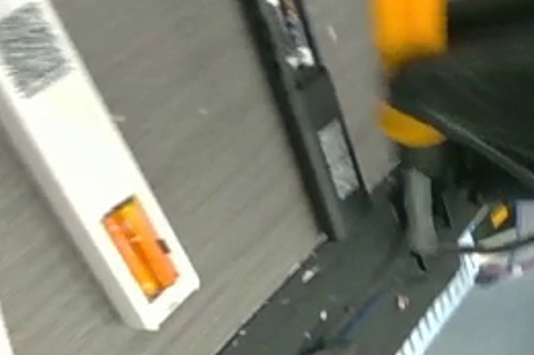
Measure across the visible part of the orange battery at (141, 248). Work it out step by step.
True size ≈ 4.4 cm
Endpoints: (117, 207), (166, 290)
Size in the image = √((166 - 117)² + (290 - 207)²) = 96 px
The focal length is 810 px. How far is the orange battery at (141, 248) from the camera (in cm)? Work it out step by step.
Distance = focal length · true size / size in the image = 810 · 4.4 / 96 = 37.1 cm
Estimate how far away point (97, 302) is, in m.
0.357
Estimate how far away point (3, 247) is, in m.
0.320
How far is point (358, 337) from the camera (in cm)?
50.3
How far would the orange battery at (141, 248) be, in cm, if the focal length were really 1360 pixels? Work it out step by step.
Distance = focal length · true size / size in the image = 1360 · 4.4 / 96 = 62.3 cm
